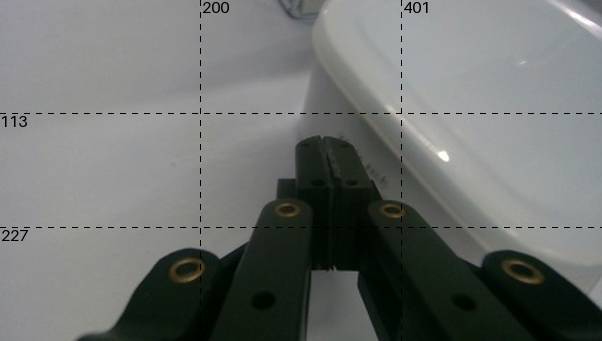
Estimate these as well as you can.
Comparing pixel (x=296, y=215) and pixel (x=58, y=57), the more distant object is pixel (x=58, y=57).
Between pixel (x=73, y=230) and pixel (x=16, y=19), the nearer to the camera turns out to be pixel (x=73, y=230).
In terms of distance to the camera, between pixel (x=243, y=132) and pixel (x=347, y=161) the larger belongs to pixel (x=243, y=132).
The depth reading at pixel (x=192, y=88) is 153 millimetres.
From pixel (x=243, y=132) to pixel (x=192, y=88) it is 36 millimetres.
